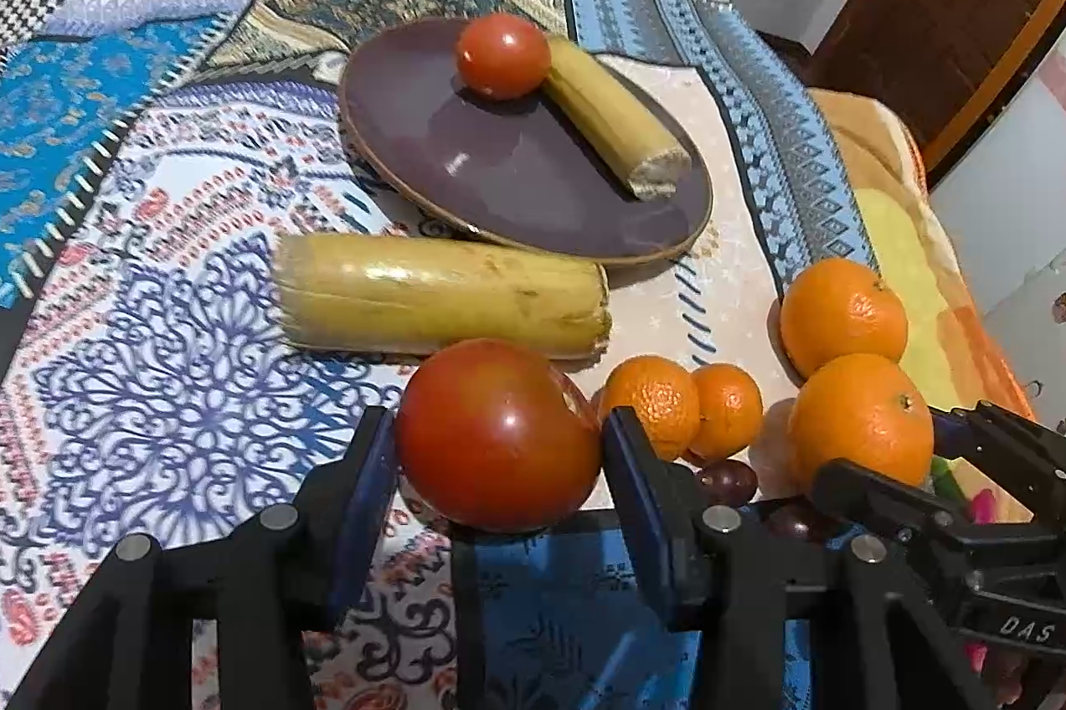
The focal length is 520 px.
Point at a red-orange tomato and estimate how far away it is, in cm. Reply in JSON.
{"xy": [494, 434], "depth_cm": 10.1}
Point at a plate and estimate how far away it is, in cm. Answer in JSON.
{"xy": [508, 172], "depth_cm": 23.2}
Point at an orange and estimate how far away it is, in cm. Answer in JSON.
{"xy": [838, 309], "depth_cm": 19.0}
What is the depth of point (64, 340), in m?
0.133
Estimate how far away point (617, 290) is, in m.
0.211
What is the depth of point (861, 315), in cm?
18.5
